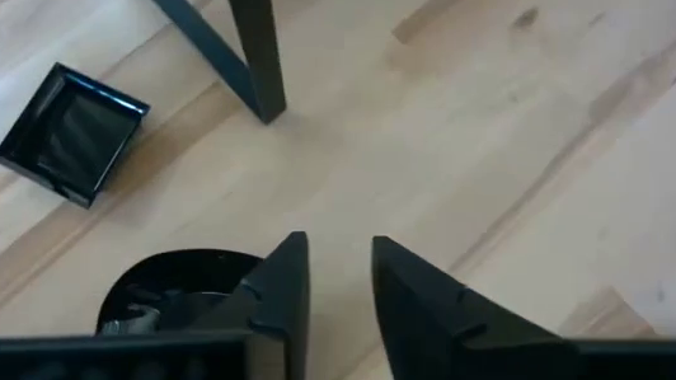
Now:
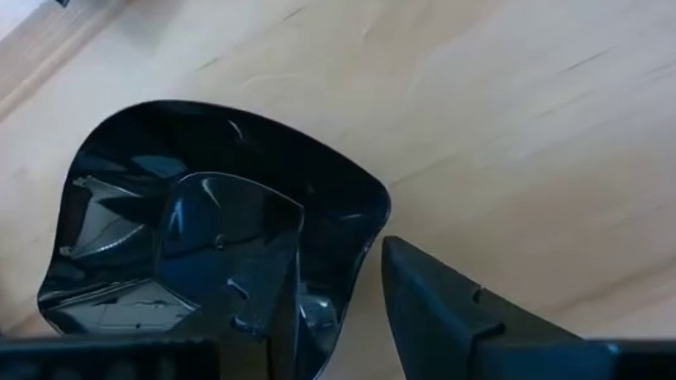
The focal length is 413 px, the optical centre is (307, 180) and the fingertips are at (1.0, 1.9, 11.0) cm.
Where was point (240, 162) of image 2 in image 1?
[219, 281]
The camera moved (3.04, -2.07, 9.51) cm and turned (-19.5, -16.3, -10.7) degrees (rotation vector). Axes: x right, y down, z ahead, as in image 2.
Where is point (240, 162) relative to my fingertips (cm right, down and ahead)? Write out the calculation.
Same point in image 1: (219, 281)
Lens distortion: small
Corrected for the turn = (219, 281) rotated by (19.5, 16.3, 10.7) degrees = (335, 131)
Disparity in x = 335 - 240 = 95 px
Pixels from centre = 335 - 307 = 28 px
Depth = (focal length * move right - pixels from centre * move ahead) / disparity = (413 * 3.04 - 28 * 9.51) / 95 = (1255.52 - 266.28) / 95 = 989.24 / 95 = 10.4 cm
Right of the camera = (x - centre x) * depth / focal length = (240 - 307) * 10.4 / 413 = -1.7 cm
Down from the camera = (y - centre y) * depth / focal length = (162 - 180) * 10.4 / 413 = -0.5 cm
Offset = (right, down, depth) - fingertips = (-1.7, -0.5, 10.4) - (1.0, 1.9, 11.0) = (-2.7, -2.4, -0.6) cm
If I closed now, would that point be between the fingertips? no
